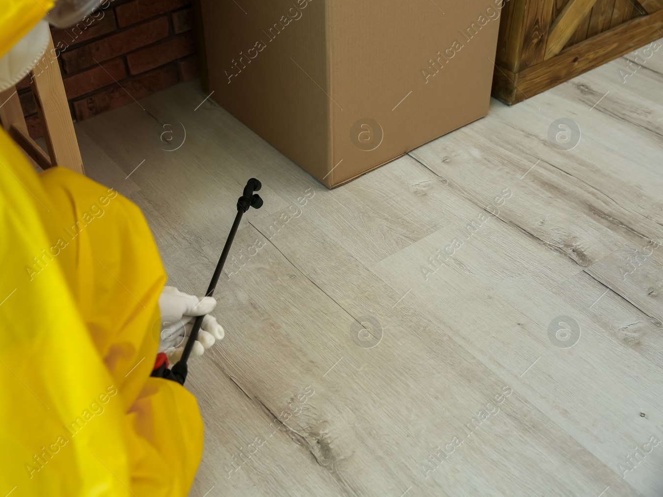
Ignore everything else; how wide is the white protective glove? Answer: Probably around 10 cm.
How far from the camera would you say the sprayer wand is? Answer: Looks like 167 cm.
